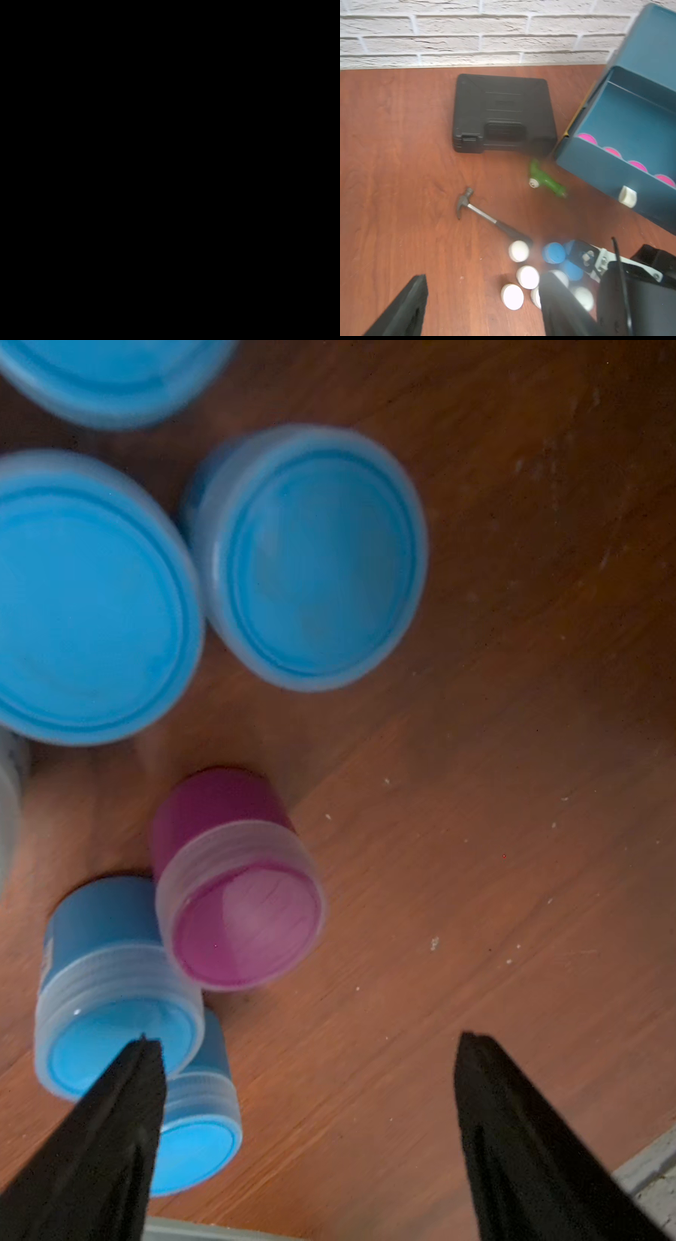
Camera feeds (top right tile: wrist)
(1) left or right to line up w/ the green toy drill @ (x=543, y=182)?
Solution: Right.
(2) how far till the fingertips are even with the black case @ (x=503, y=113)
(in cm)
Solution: Approx. 37.1 cm.
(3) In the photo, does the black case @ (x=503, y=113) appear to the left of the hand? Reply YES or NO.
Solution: NO.
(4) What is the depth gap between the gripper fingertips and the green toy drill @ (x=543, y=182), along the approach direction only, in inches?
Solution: Approx. 11.8 in.
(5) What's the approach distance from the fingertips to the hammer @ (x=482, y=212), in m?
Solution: Approx. 0.250 m.
